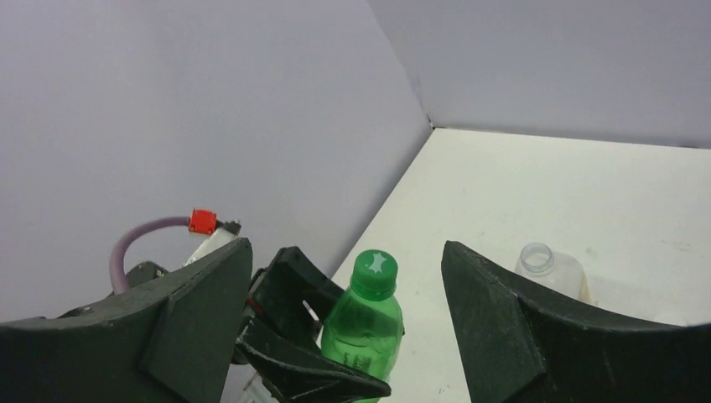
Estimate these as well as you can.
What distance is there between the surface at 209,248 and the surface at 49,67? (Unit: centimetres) Around 43.9 cm.
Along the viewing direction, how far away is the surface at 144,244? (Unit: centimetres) Estimated at 60.3 cm.
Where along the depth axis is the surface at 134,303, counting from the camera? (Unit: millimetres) Approximately 80 mm.
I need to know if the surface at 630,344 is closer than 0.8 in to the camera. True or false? False.
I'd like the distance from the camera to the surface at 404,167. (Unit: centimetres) I'd say 100.8 cm.
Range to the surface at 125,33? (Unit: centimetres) It's roughly 52.9 cm from the lens.
